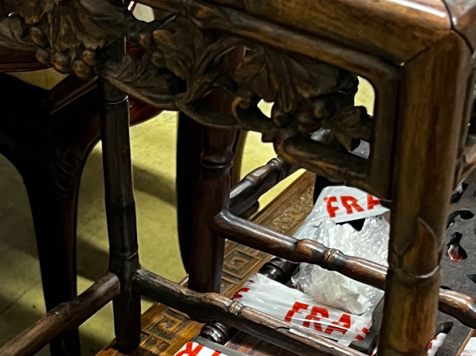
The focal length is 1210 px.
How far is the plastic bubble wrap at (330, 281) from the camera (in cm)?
156.5
